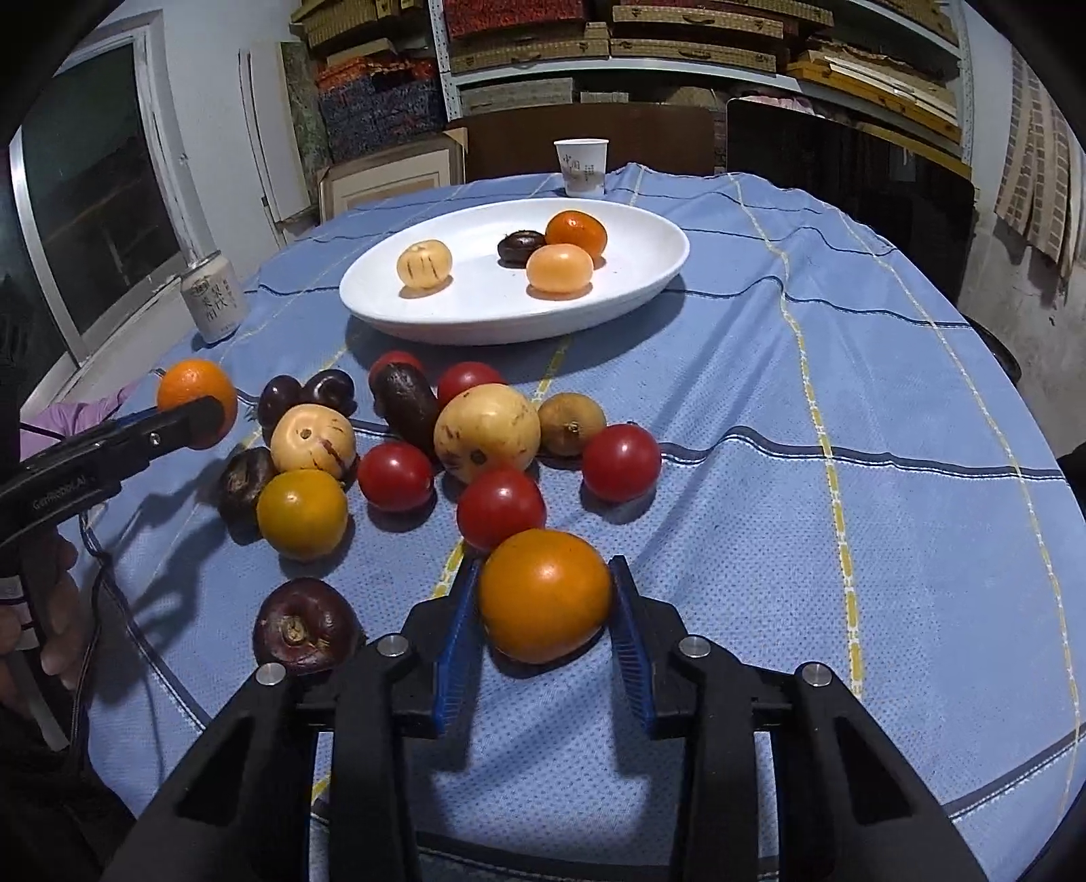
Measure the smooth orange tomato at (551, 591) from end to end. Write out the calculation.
Real size ≈ 3.7 cm
Opposite edges: (481, 616), (609, 571)
Size in the image = √((609 − 481)² + (616 − 571)²) = 136 px
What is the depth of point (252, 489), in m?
0.155
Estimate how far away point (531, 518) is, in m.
0.133
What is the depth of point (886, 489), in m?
0.143
